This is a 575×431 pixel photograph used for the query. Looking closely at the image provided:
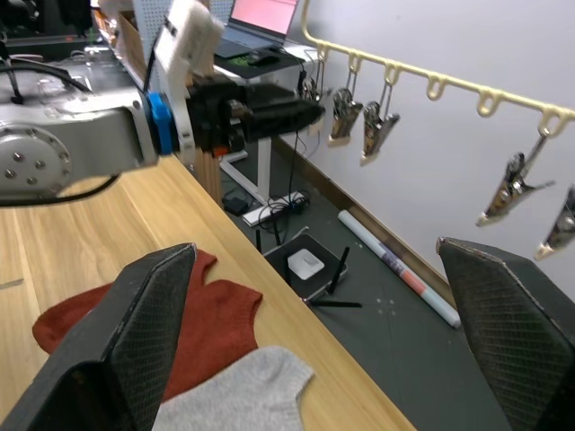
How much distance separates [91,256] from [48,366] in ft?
1.43

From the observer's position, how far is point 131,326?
6.4cm

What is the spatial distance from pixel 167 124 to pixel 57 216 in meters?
0.33

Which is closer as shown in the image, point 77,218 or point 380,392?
point 380,392

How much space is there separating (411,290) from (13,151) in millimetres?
1174

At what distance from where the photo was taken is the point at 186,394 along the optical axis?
311mm

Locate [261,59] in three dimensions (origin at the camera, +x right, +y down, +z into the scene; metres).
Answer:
(-0.083, -0.480, 1.099)

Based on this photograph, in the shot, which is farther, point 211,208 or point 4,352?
point 211,208

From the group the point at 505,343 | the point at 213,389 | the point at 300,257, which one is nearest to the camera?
the point at 505,343

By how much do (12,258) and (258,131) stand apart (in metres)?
0.37

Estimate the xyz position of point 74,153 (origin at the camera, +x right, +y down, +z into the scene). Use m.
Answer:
(-0.148, -0.041, 0.241)

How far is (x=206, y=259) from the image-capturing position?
1.407ft

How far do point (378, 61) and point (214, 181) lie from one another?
0.43 metres

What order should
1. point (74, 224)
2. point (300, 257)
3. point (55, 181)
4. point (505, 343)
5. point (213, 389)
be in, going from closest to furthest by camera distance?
point (505, 343) → point (55, 181) → point (213, 389) → point (74, 224) → point (300, 257)

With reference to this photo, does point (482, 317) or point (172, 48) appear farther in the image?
point (172, 48)

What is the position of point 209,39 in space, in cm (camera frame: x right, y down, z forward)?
(-5.4, -12.0, 24.2)

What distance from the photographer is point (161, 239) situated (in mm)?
465

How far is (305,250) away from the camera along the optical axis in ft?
4.05

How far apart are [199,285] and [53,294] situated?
16.4 centimetres

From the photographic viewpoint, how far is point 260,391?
0.32 meters

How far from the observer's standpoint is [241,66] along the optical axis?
108.6cm

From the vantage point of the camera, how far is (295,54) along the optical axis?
1.18m

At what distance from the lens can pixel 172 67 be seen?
0.25 meters
